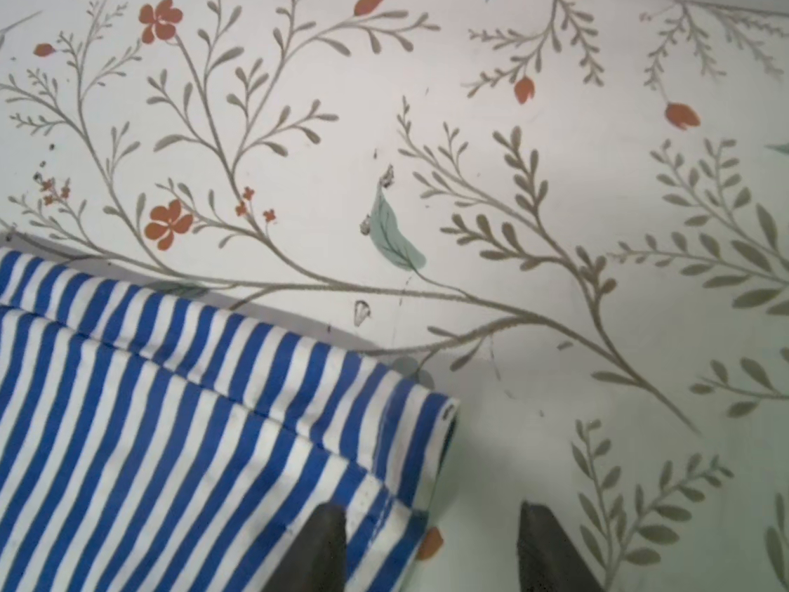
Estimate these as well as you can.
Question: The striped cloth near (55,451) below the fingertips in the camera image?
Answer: no

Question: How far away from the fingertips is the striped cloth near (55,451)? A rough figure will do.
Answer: approx. 5 inches

